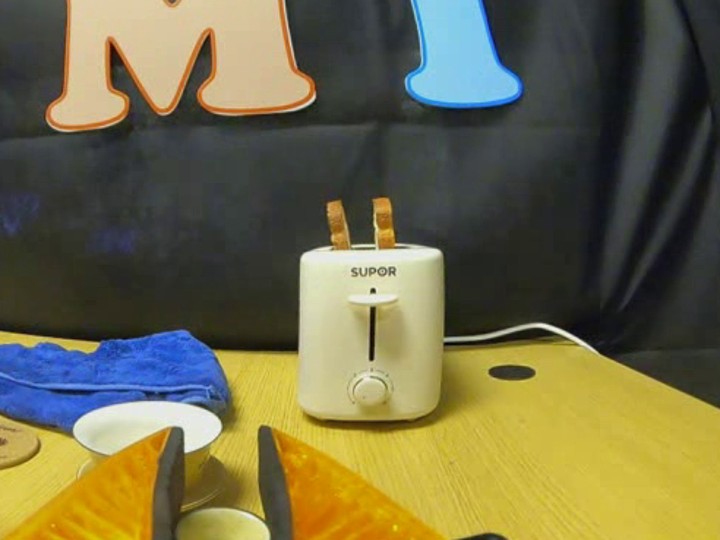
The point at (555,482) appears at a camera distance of 11.1 inches.
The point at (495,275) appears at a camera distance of 24.7 inches.
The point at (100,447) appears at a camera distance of 8.7 inches.
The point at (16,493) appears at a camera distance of 8.4 inches.
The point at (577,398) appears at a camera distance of 17.1 inches.
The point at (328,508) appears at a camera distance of 3.5 inches.
